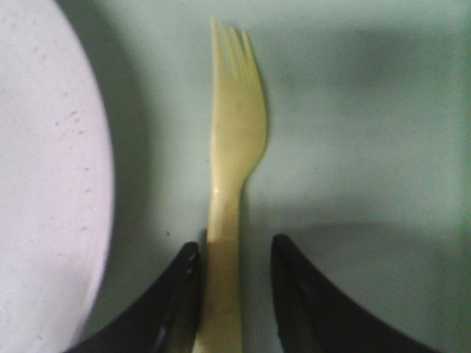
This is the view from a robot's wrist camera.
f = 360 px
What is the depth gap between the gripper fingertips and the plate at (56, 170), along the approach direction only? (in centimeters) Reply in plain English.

Only counting the approach direction, the plate at (56, 170) is forward of the fingertip plane by 2.3 centimeters.

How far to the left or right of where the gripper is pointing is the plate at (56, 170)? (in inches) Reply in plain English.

Compared with the fingertips, the plate at (56, 170) sits off to the side by 2.6 inches to the left.

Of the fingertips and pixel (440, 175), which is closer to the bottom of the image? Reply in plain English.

The fingertips are nearer the bottom of the image than pixel (440, 175).

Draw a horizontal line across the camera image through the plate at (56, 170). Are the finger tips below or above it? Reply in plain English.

The finger tips appear below the plate at (56, 170) in the camera image.

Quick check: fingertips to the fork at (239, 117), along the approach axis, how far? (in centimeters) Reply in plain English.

The approach-axis offset between the TCP and the fork at (239, 117) is 2.6 centimeters.

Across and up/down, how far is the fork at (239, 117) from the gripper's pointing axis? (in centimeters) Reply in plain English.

To center the fork at (239, 117) on the tool axis, the gripper moves 0.1 centimeters to the left and 4.3 centimeters up.

